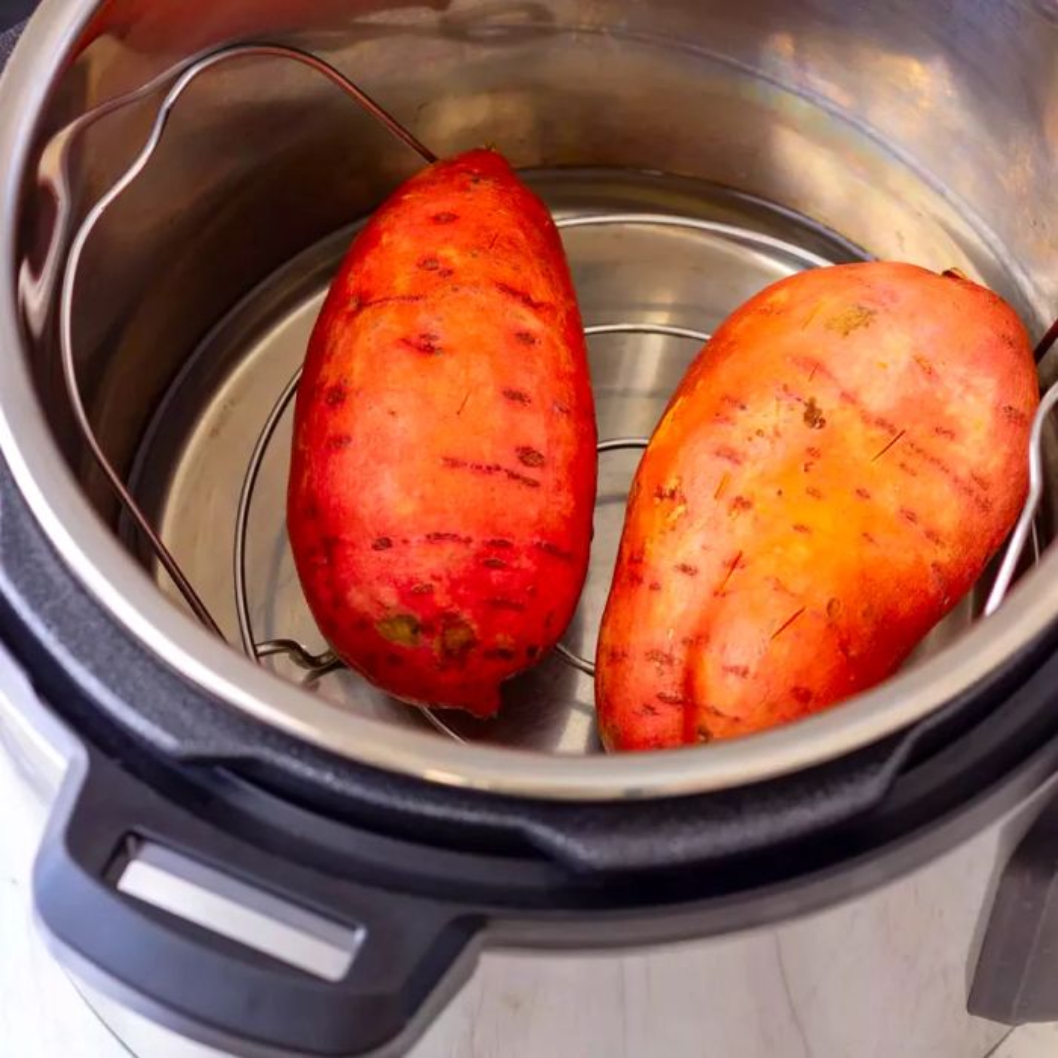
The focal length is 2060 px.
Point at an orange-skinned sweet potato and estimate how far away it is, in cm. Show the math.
Location: (446, 442)
Edges: (433, 705), (464, 156)
Span in pixels = √((464 - 433)² + (705 - 156)²) = 550 px
Real span ≈ 13.0 cm
Distance from the camera = focal length × real span / span in pixels = 2060 × 13.0 / 550 = 48.7 cm
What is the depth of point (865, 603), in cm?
46.7
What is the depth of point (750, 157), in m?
0.62
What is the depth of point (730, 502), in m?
0.47
